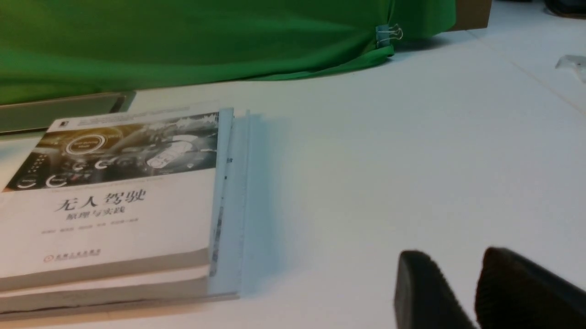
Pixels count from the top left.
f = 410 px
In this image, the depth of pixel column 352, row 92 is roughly 526 mm.
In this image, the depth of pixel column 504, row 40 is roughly 627 mm.
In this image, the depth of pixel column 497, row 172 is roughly 359 mm.
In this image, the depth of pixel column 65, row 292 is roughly 244 mm.
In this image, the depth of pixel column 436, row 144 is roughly 404 mm.
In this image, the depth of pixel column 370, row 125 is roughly 449 mm.
